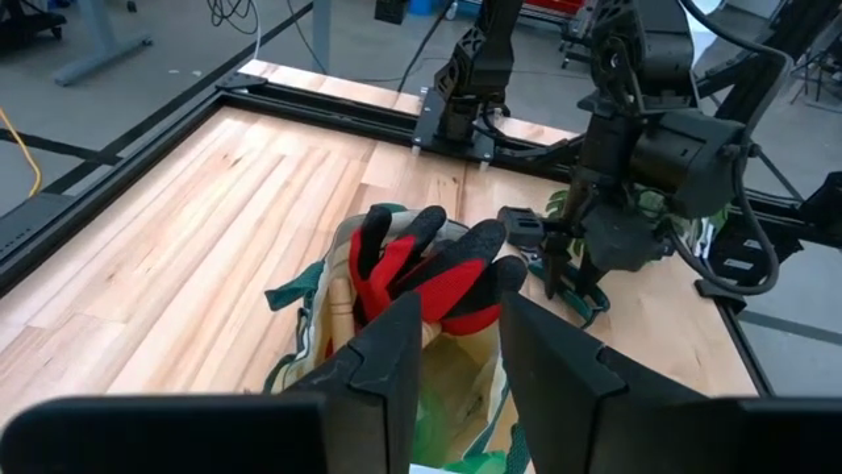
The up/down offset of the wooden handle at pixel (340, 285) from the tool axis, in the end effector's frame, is 0.056 meters down.
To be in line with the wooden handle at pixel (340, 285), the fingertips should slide 0.061 meters left.
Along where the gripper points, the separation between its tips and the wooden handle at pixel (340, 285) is 0.134 meters.
